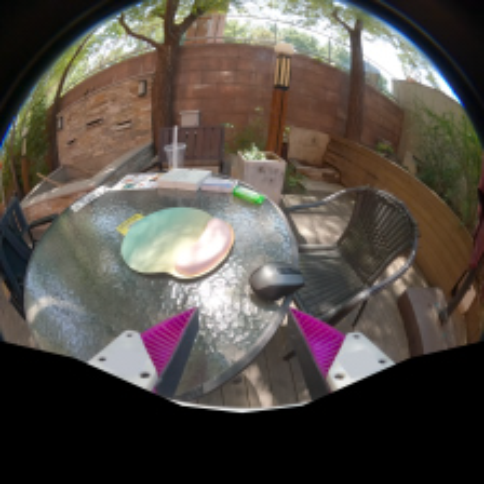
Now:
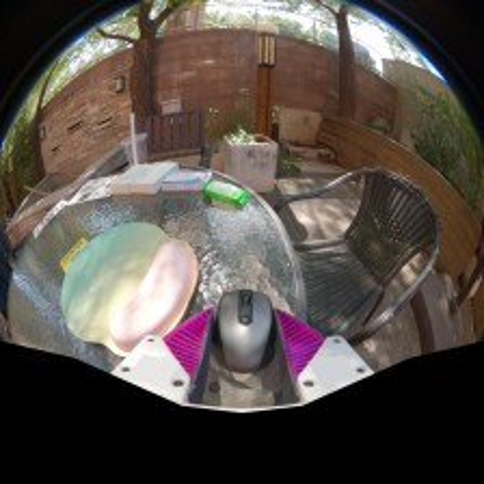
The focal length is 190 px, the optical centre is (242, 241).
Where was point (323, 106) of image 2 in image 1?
[331, 128]
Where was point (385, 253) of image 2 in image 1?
[370, 258]
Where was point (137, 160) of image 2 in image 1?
[176, 165]
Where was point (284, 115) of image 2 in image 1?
[293, 135]
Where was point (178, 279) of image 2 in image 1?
[225, 236]
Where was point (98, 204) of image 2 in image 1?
[143, 193]
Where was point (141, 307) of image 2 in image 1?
[203, 248]
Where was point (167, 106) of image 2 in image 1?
[186, 117]
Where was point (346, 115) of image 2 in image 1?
[352, 137]
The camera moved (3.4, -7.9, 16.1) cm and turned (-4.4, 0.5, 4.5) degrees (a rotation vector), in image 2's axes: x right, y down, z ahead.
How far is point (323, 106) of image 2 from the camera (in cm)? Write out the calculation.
Match in image 1: (331, 128)
Lens distortion: too large to triangulate
Depth ~ 268.3 cm
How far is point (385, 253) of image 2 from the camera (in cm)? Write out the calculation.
Match in image 1: (370, 258)
Lens distortion: too large to triangulate
Depth ~ 58.6 cm
